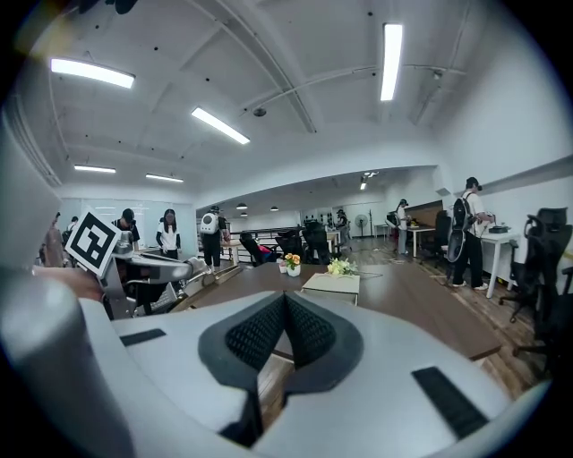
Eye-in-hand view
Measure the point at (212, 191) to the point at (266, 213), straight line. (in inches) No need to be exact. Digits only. 87
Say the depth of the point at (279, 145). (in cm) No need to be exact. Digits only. 331
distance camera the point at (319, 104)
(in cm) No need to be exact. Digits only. 211
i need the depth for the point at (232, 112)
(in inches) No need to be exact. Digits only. 89
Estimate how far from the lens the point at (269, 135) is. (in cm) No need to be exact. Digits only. 321
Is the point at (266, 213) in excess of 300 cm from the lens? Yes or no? Yes.
